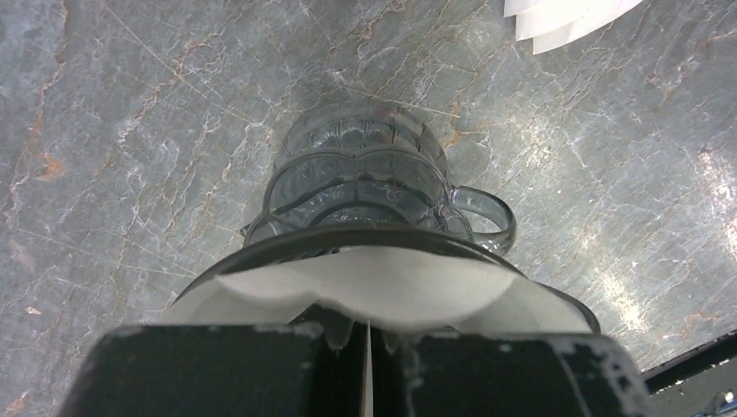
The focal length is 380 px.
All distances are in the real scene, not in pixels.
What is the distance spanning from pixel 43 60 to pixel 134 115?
0.052m

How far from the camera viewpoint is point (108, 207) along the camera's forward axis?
0.252 metres

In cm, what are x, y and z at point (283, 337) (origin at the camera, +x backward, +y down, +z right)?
(-3.3, 1.1, -0.8)

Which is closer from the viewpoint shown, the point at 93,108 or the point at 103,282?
the point at 93,108

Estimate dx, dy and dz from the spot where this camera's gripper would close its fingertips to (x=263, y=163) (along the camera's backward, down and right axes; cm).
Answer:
(-9.5, -4.8, -7.0)

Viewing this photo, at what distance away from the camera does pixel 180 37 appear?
0.692ft

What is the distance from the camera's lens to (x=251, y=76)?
0.726 feet

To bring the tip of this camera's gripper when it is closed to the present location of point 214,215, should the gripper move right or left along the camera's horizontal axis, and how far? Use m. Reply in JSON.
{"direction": "left", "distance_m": 0.109}

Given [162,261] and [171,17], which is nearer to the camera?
[171,17]

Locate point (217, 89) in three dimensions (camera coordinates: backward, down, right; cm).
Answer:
(-22.3, -7.2, -9.4)

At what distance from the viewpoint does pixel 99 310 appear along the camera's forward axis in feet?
0.942

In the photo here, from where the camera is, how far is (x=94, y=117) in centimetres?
22.7

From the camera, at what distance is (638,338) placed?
326mm

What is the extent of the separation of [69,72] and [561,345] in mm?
281

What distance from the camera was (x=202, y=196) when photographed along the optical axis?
0.252 meters

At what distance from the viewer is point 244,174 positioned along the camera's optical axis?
246 millimetres

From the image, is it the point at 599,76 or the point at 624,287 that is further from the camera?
the point at 624,287

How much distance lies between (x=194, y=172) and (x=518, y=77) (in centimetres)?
21.4

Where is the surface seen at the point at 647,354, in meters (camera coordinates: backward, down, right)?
(-0.336, 0.132, 0.246)

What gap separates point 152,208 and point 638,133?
1.085 feet

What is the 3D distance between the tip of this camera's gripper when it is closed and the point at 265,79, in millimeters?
136

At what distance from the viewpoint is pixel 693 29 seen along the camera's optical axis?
0.222 meters

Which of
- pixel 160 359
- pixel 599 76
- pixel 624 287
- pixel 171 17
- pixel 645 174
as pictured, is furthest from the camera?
pixel 624 287

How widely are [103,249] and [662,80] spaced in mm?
392

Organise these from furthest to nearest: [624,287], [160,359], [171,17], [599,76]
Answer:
[624,287] > [599,76] > [171,17] > [160,359]

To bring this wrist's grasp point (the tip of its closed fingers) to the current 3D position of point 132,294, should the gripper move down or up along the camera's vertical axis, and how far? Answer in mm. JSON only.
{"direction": "down", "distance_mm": 46}

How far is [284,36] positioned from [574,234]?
9.50 inches
